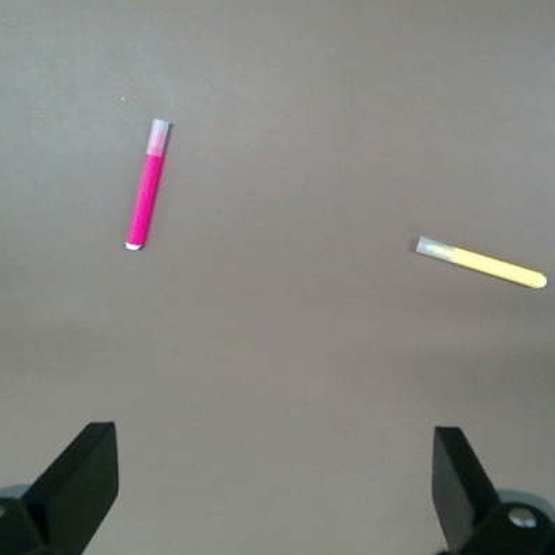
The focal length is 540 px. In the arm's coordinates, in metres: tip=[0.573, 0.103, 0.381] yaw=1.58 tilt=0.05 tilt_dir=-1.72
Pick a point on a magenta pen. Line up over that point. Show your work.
Magenta pen: pixel (153, 160)
Going straight down, the gripper lands at: (322, 260)
Error right in the image ≈ -0.166 m
Error up in the image ≈ 0.104 m
Image right, in the arm's axes = (cos(yaw), sin(yaw)) = (cos(1.58), sin(1.58)) = (-0.009, 1.000)
Image up, in the arm's axes = (-sin(yaw), cos(yaw)) = (-1.000, -0.009)
Move = error right * image right + error up * image up = -0.166 * (-0.009, 1.000) + 0.104 * (-1.000, -0.009) = (-0.103, -0.167) m
Goal = tip + move = (0.573, 0.103) + (-0.103, -0.167) = (0.470, -0.064) m
Length of the move = sqrt((-0.103)^2 + (-0.167)^2) = 0.196 m
Lined up before the move (within 0.02 m)? 0.196 >= 0.02, so no
